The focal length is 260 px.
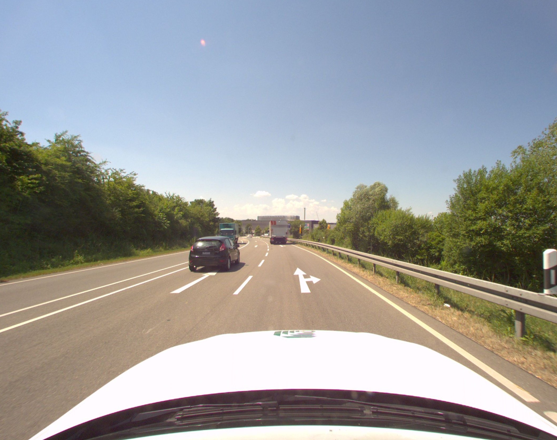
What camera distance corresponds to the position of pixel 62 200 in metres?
17.6

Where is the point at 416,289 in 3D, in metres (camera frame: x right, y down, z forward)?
(3.55, 1.77, 6.32)

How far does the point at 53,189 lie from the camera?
1711cm

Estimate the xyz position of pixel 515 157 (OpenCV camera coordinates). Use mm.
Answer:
(14927, -3866, 15563)

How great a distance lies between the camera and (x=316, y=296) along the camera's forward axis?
245 inches

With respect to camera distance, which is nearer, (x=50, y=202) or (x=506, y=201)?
(x=506, y=201)

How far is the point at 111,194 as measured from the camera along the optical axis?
22.9m

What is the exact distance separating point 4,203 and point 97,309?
13133 mm

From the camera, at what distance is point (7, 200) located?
13807 millimetres

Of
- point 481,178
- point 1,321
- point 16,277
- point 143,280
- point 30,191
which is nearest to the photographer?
point 1,321

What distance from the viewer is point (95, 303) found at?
6116mm

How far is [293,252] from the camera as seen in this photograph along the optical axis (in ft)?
71.3

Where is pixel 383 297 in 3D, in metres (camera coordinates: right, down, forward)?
(2.52, 1.83, 5.93)

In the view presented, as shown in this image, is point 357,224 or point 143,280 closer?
point 143,280

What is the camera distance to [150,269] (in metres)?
12.2

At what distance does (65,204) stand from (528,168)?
27.6m

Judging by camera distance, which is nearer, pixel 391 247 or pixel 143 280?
pixel 143 280

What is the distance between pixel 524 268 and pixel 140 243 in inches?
1182

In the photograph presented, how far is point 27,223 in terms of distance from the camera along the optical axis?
1469cm

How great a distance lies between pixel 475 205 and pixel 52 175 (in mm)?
25952

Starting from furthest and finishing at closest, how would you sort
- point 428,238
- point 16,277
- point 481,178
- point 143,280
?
point 428,238, point 481,178, point 16,277, point 143,280

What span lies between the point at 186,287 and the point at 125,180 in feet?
81.5

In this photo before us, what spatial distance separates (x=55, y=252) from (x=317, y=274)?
14711 millimetres
